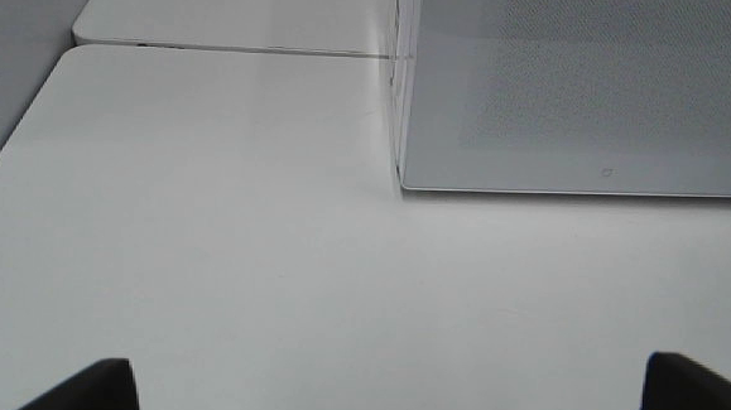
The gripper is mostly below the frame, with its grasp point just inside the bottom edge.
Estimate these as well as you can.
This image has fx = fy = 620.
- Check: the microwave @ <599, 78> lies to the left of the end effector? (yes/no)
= No
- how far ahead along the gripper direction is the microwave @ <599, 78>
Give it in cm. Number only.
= 37.0
